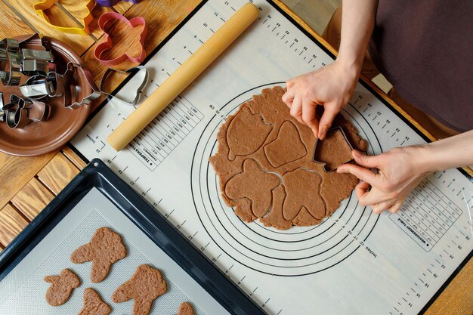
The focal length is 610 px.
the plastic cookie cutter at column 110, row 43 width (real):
8.4 cm
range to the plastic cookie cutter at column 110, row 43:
96.1 cm
